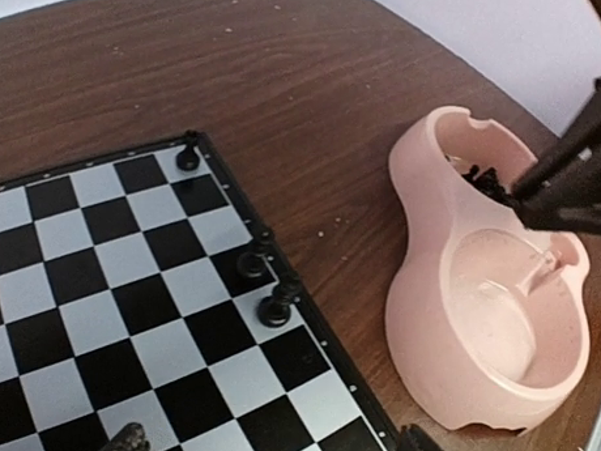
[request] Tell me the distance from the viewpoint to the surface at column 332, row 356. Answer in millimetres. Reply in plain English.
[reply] 247 millimetres, roughly.
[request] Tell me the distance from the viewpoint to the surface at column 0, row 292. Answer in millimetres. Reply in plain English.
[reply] It's about 206 millimetres away.
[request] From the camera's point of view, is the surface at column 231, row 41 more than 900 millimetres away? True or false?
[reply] false
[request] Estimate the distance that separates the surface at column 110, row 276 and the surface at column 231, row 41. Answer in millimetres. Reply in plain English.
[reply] I get 327 millimetres.
